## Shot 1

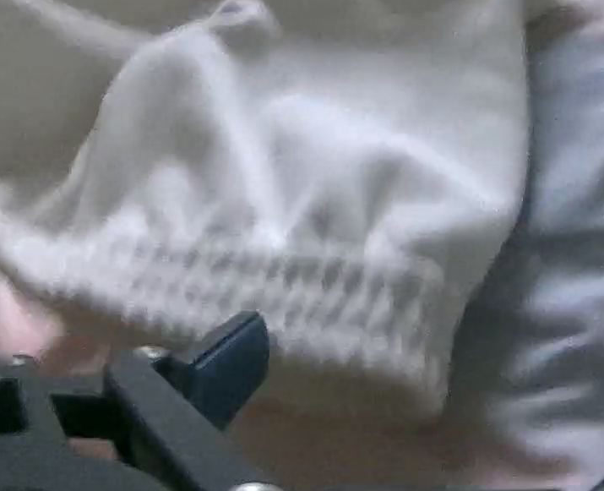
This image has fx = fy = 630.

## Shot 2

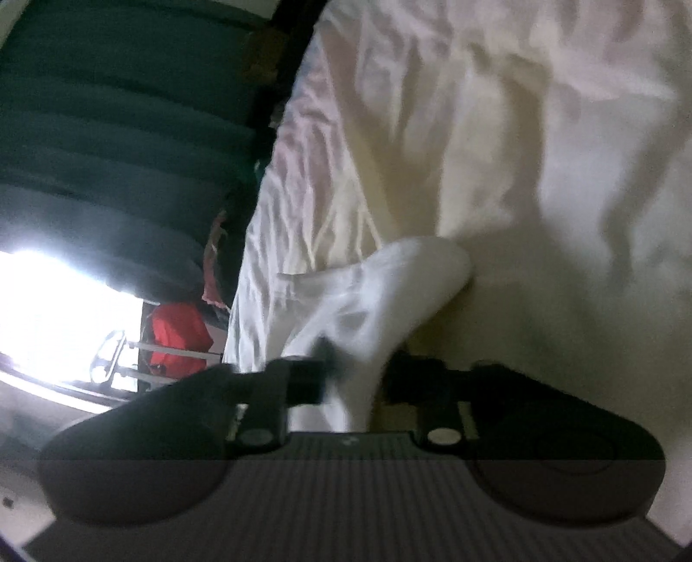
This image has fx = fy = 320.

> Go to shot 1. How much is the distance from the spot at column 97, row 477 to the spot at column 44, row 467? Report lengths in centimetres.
0.7
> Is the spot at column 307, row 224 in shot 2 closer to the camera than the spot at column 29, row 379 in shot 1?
No
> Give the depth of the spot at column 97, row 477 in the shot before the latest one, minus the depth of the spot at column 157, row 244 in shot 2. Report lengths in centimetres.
-130.2
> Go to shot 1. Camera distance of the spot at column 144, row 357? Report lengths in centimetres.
10.1
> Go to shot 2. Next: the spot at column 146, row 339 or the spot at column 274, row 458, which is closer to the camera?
spot at column 274, row 458
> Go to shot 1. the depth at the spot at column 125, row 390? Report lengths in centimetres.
8.8
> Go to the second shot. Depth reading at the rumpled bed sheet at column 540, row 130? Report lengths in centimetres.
13.3
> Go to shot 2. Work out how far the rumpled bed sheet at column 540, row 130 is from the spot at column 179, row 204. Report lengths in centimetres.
160.1
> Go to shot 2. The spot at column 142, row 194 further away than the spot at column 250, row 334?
Yes
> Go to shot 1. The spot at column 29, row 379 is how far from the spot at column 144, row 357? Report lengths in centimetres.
2.1
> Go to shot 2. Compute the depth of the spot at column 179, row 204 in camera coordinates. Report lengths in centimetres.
139.5
